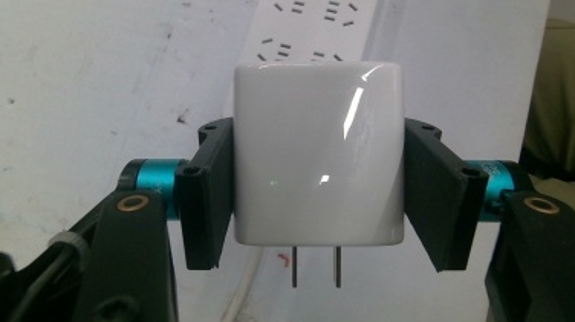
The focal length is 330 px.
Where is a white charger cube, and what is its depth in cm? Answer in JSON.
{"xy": [320, 122], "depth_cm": 9.4}
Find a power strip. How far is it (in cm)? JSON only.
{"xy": [318, 2], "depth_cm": 24.7}
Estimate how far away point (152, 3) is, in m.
0.291
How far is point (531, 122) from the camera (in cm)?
41.3
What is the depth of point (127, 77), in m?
0.281
